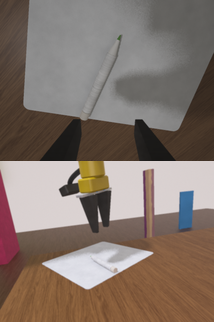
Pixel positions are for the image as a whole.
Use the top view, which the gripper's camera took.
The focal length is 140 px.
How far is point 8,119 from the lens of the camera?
23.3 cm

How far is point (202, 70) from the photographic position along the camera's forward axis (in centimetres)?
23.4

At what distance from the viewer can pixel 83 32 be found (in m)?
0.199

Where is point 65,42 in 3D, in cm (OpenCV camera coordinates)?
(-6.0, -5.5, 20.1)

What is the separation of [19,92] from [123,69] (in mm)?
168

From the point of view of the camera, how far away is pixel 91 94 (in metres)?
0.215

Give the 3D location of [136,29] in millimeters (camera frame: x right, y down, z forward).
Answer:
(44, -74, 204)

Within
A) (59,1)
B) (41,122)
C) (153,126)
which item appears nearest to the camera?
(59,1)

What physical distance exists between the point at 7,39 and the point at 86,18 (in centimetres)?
11.5

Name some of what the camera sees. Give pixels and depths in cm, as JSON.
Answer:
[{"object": "marker", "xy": [100, 81], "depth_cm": 20.8}]

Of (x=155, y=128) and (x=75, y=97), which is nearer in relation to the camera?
(x=75, y=97)

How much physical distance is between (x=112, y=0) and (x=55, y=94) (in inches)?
6.50

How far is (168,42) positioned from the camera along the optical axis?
214 millimetres

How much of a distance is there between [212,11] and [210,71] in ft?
0.309

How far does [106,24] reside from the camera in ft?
0.650

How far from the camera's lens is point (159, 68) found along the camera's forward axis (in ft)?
0.743

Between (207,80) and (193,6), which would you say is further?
(207,80)

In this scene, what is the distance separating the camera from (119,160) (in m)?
0.284
